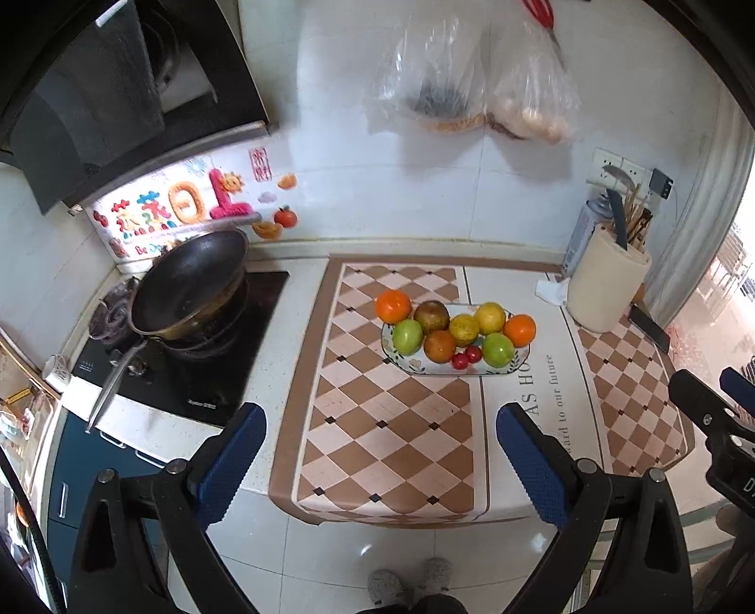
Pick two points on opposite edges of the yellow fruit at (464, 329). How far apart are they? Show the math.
Actual size: about 5.4 cm
Edge pixels: (456, 316), (472, 342)
Size in pixels = sqrt((472 - 456)^2 + (342 - 316)^2) = 31 px
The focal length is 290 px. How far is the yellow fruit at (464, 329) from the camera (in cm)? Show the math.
Distance from the camera = focal length * actual size / size in pixels = 290 * 5.4 / 31 = 50.5 cm
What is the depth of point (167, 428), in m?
0.429
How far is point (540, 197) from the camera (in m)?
0.547
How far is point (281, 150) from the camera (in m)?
0.515
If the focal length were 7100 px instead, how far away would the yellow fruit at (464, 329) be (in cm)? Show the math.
Distance from the camera = focal length * actual size / size in pixels = 7100 * 5.4 / 31 = 1236.8 cm
